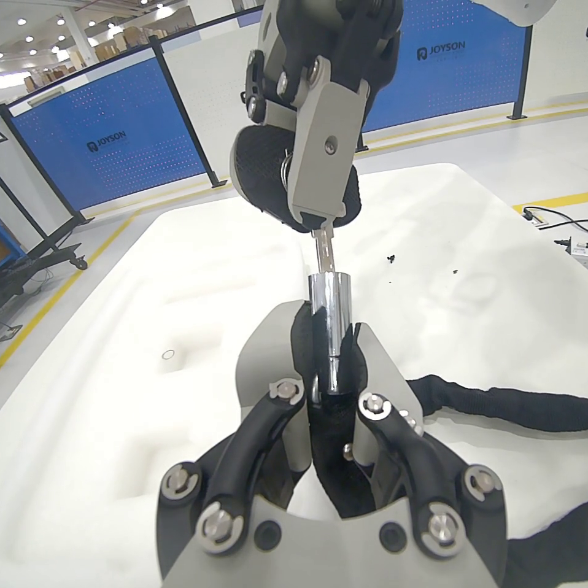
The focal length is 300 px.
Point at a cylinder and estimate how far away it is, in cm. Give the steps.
Position in the image: (329, 289)
Edges: (329, 271), (335, 395)
Size in pixels = sqrt((335 - 329)^2 + (395 - 271)^2) = 124 px
True size ≈ 5.0 cm
Depth = focal length * true size / size in pixels = 300 * 5.0 / 124 = 12.1 cm
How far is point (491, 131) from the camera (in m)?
2.46
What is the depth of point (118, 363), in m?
0.24
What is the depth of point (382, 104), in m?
2.42
